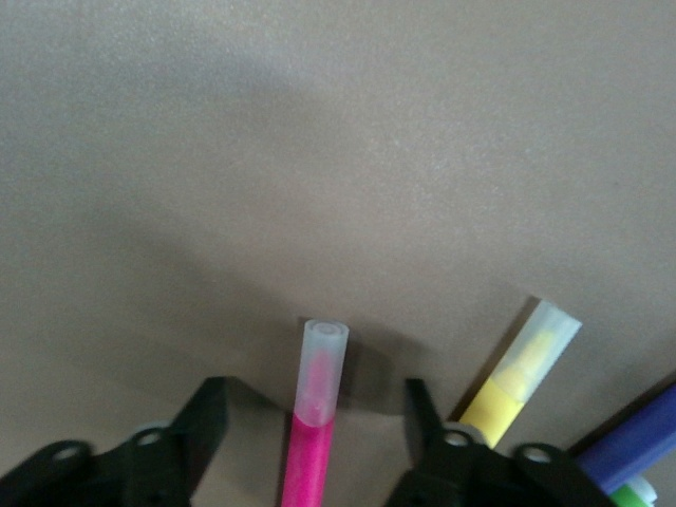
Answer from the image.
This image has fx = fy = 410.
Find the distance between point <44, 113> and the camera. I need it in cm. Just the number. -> 12.8
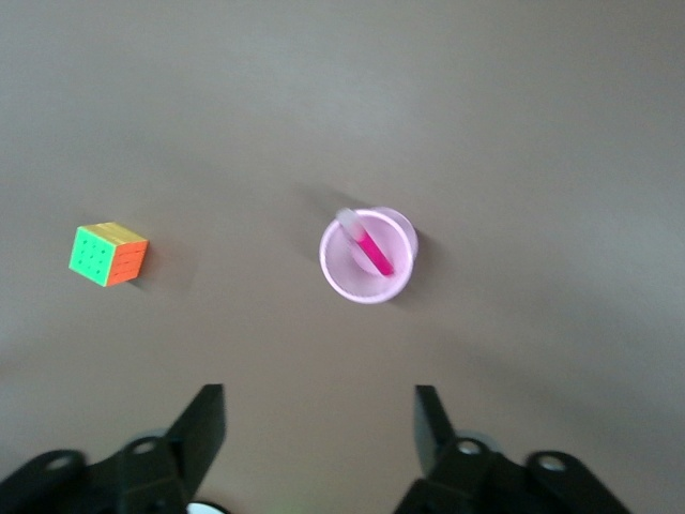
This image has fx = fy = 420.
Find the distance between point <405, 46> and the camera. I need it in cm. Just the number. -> 44.3
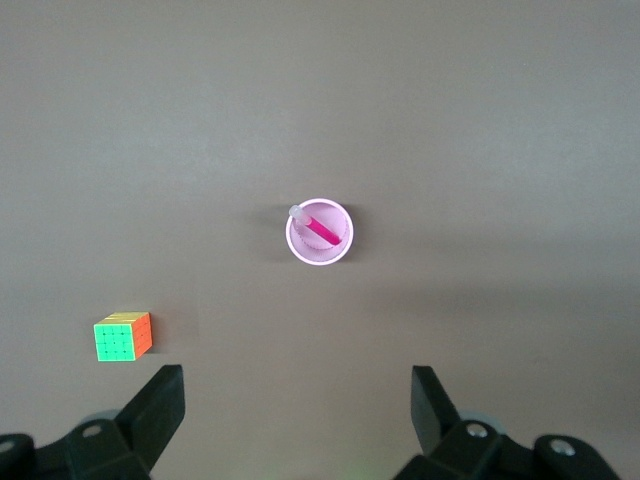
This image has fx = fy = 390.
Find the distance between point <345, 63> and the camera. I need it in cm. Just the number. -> 57.8
